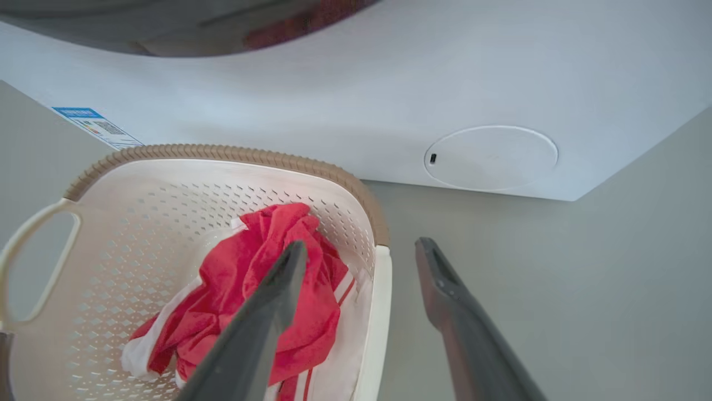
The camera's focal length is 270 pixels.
**Question:** Give me the depth of the round cover at 492,157. Reply in plain English.
**Answer:** Approximately 9.1 in.

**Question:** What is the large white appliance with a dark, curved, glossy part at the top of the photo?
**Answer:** A washing machine

**Question:** how far is the surface at 652,179 from the surface at 276,127 in real life
Reply in plain English.
**Answer:** 15.9 in or so.

**Question:** What is the direct line distance between the round cover at 492,157 and the surface at 379,60? Reply in plain English.
**Answer:** Looks like 5.2 in.

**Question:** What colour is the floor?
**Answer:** The floor is grey.

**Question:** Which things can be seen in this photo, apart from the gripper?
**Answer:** Laundry basket, clothing, washing machine, floor

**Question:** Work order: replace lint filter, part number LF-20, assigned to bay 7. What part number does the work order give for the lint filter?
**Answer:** The part number for the lint filter is LF-20.

